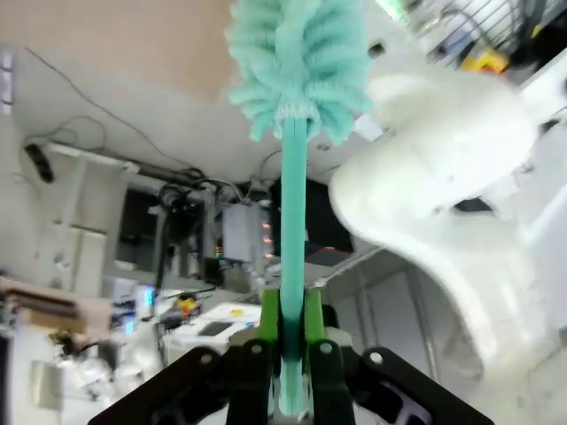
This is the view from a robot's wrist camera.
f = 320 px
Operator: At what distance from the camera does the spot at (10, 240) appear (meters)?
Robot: In this image, the depth of the spot at (10, 240) is roughly 2.311 m.
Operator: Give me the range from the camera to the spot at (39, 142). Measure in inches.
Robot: The range from the camera to the spot at (39, 142) is 57.6 in.
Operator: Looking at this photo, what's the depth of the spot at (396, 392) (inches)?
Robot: Relative to the camera, the spot at (396, 392) sits at a depth of 3.4 in.
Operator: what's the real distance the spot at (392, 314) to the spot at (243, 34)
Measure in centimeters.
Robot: The straight-line distance between the spot at (392, 314) and the spot at (243, 34) is 342.3 cm.
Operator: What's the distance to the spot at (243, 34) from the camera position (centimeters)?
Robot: The distance between the lens and the spot at (243, 34) is 11.9 cm.
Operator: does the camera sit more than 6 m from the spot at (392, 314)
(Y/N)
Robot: N
